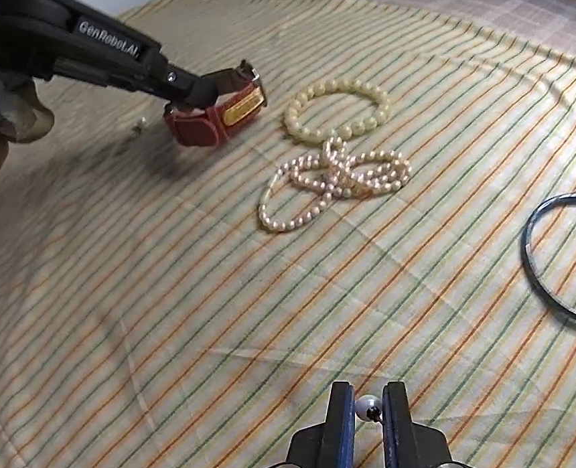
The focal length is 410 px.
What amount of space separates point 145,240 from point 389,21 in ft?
0.806

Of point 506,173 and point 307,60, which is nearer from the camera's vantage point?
point 506,173

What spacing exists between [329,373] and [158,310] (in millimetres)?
83

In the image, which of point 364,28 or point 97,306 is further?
point 364,28

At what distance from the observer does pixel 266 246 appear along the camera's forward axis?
0.181m

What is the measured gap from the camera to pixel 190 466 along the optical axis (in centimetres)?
13.1

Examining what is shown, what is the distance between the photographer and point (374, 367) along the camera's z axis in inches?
5.40

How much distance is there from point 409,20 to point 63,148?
28.6cm

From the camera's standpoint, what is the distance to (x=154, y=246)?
0.199 meters

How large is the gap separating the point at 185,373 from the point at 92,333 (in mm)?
60

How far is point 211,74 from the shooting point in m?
0.238

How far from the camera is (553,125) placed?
7.50 inches

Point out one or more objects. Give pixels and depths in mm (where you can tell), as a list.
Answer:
- tangled pearl necklace [337,182]
- cream bead bracelet [338,110]
- small pearl bead [367,408]: 116 mm

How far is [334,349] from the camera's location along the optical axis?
0.476ft

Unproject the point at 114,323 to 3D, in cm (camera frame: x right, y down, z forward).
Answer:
(-8.3, 3.9, 17.9)

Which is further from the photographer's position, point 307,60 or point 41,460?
point 307,60

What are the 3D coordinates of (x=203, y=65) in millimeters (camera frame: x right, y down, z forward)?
(-69, -131, 299)

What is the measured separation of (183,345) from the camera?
0.162m
